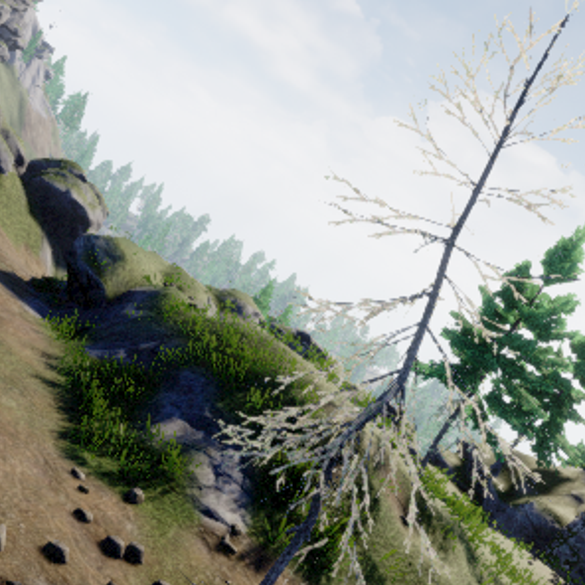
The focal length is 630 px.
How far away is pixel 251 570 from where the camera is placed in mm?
10456

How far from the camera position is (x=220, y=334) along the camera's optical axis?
17686mm

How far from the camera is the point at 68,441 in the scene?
11103 millimetres

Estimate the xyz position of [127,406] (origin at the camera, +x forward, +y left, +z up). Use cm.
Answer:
(1380, 365, -237)

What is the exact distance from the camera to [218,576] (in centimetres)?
971

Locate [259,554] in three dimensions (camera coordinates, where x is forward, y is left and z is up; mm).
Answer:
(10910, 646, -4046)

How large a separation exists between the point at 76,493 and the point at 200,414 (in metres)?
4.36

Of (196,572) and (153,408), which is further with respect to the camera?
(153,408)

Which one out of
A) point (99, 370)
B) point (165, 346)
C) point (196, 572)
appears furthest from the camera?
point (165, 346)

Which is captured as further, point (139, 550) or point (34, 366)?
point (34, 366)

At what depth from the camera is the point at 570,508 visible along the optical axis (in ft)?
104

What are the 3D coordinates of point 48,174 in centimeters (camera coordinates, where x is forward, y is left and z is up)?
(3617, 1498, 717)

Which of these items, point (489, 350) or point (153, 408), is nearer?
point (153, 408)

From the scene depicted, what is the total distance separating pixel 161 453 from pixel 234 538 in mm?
2266

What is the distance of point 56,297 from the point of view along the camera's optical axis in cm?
2211

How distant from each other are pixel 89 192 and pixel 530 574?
29841 millimetres

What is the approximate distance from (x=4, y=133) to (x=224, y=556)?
31.3 metres

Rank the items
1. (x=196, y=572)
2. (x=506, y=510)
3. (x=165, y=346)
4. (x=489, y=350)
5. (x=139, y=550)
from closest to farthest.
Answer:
(x=139, y=550)
(x=196, y=572)
(x=165, y=346)
(x=489, y=350)
(x=506, y=510)

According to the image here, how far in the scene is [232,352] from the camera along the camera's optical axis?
661 inches

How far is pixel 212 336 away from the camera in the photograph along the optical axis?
16.3 meters

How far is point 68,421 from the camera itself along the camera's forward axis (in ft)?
39.1

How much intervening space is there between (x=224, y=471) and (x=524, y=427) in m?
18.0

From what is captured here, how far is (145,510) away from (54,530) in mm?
2252
